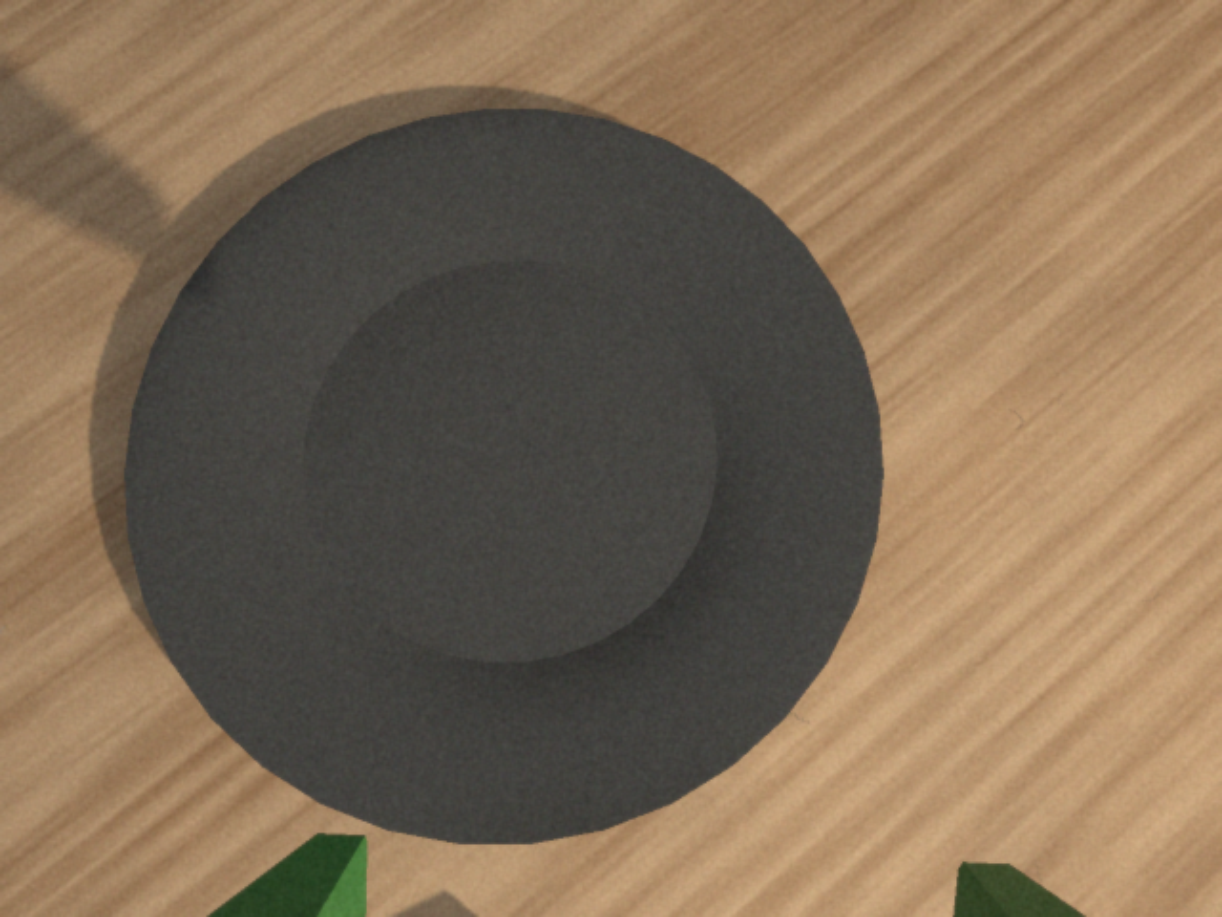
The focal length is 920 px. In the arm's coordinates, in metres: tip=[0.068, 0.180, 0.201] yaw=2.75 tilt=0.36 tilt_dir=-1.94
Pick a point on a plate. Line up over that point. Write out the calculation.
Plate: at (503, 476)
Spot straight below the gripper: (628, 784)
Offset right in the image ≈ -0.039 m
Offset up in the image ≈ 0.080 m
Image right, in the arm's axes = (cos(yaw), sin(yaw)) = (cos(2.75), sin(2.75)) = (-0.924, 0.382)
Image up, in the arm's axes = (-sin(yaw), cos(yaw)) = (-0.382, -0.924)
Move = offset right × image right + offset up × image up = -0.039 × (-0.924, 0.382) + 0.080 × (-0.382, -0.924) = (0.005, -0.089) m
Target = tip + move = (0.068, 0.180) + (0.005, -0.089) = (0.073, 0.091) m
Length of the move = √(0.005² + (-0.089)²) = 0.089 m
Already lined up (within 0.02 m)? 0.089 ≥ 0.02, so no
